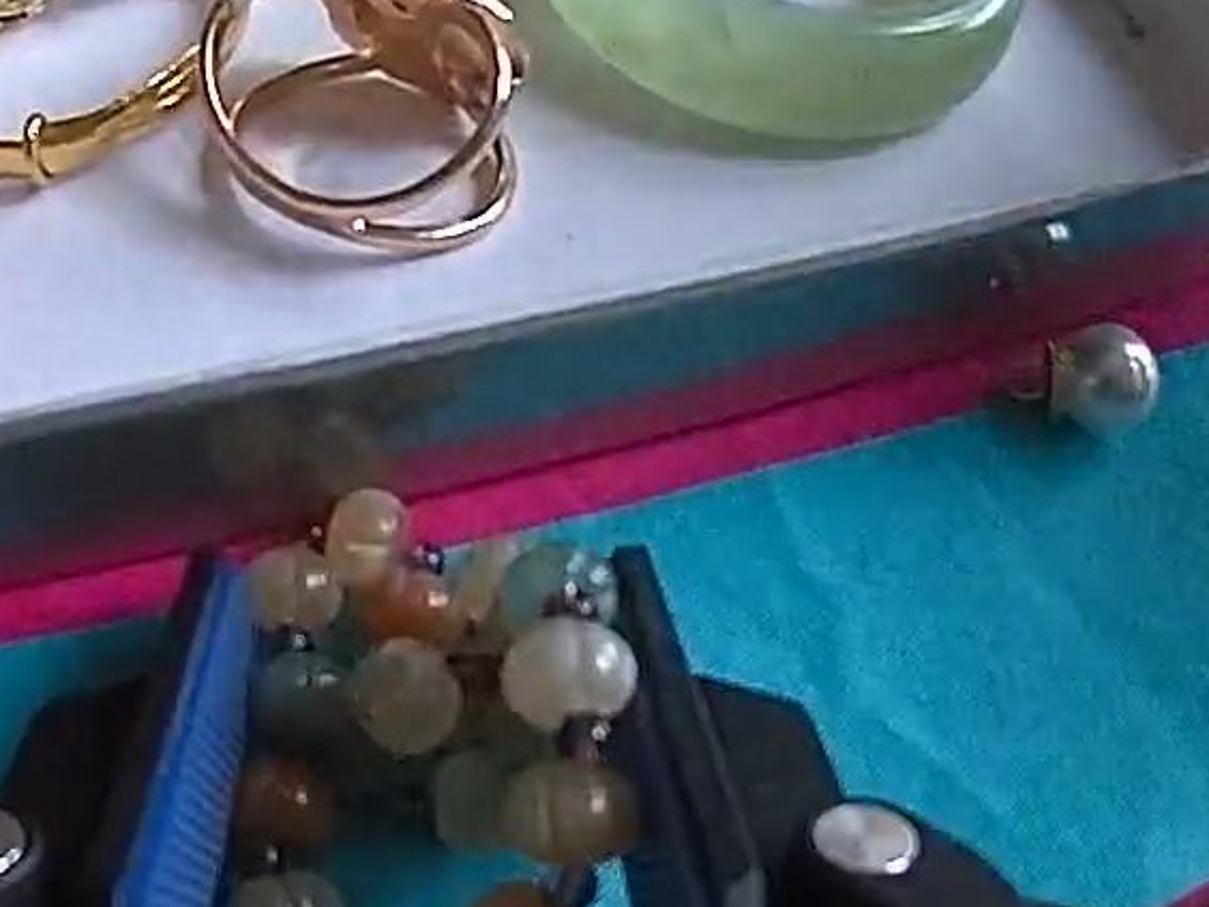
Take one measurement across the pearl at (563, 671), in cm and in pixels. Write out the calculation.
Actual span ≈ 1.1 cm
Opposite edges: (500, 691), (631, 650)
Apparent span = √((631 − 500)² + (691 − 650)²) = 137 px
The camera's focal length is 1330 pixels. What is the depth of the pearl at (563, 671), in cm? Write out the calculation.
Depth = focal length × actual span ÷ apparent span = 1330 × 1.1 ÷ 137 = 10.7 cm
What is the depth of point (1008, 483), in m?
0.148
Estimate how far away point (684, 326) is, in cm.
12.8
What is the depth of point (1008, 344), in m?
0.160
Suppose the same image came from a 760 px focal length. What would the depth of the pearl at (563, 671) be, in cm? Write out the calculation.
Depth = focal length × actual span ÷ apparent span = 760 × 1.1 ÷ 137 = 6.1 cm
